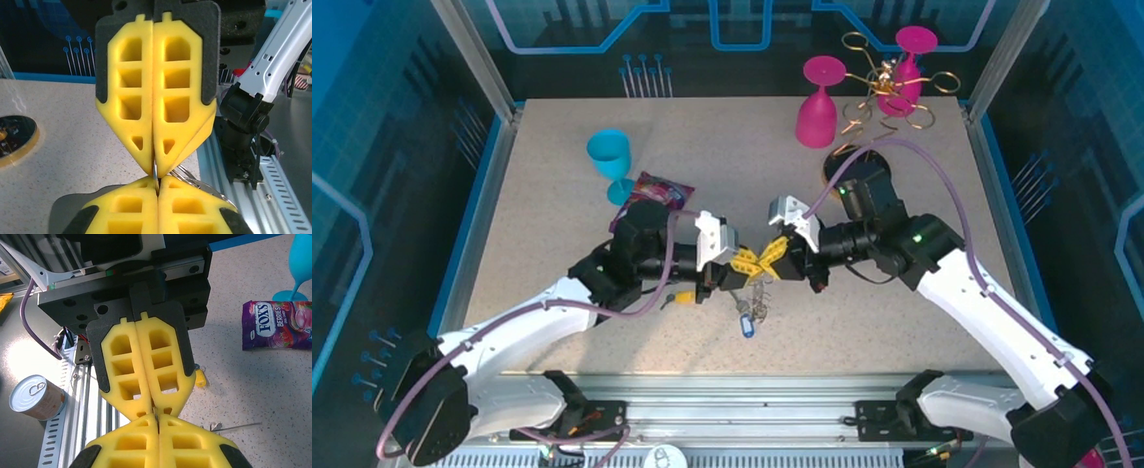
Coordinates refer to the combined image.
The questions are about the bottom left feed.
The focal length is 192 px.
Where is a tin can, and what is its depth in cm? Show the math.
Position in the image: (34, 397)
Edge pixels: (30, 416), (45, 377)
Size in the image = √((45 - 30)² + (416 - 377)²) = 42 px
Physical size ≈ 7.5 cm
Distance from the camera = focal length × physical size / size in the image = 192 × 7.5 / 42 = 34.3 cm
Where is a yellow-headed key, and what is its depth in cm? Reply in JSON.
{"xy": [200, 379], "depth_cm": 36.9}
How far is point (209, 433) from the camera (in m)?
0.071
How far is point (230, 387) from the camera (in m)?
0.361
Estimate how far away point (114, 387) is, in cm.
9.7
